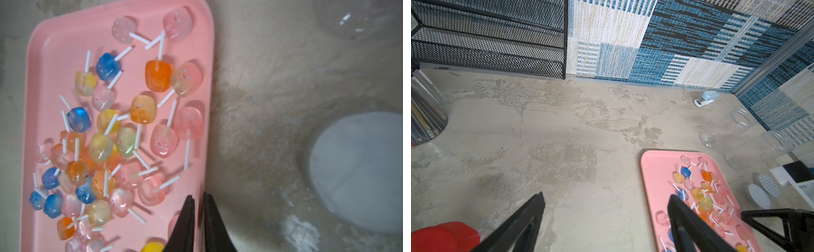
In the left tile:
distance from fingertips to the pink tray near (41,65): 23.9 centimeters
